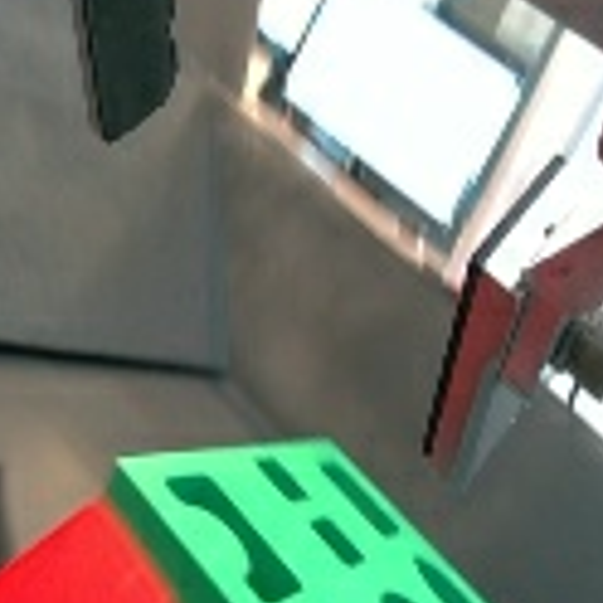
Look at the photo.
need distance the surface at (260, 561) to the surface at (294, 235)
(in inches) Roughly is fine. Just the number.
14
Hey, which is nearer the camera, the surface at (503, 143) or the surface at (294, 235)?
surface at (294, 235)
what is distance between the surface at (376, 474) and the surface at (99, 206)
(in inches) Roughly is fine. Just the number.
10
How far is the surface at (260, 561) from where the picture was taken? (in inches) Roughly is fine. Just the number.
13
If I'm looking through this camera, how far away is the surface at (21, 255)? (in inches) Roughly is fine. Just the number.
18
